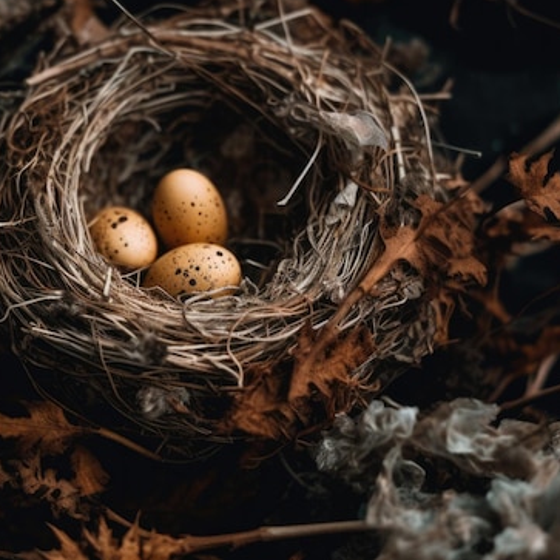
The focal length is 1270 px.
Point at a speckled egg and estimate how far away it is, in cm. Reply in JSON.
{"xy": [195, 270], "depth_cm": 31.9}
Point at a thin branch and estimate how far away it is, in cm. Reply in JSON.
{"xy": [273, 534], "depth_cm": 28.6}
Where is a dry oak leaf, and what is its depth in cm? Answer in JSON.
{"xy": [556, 190], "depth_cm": 30.2}
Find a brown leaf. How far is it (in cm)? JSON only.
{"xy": [34, 428], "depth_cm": 30.5}
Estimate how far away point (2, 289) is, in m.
0.308
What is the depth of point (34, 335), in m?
0.301
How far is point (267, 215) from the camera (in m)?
0.354
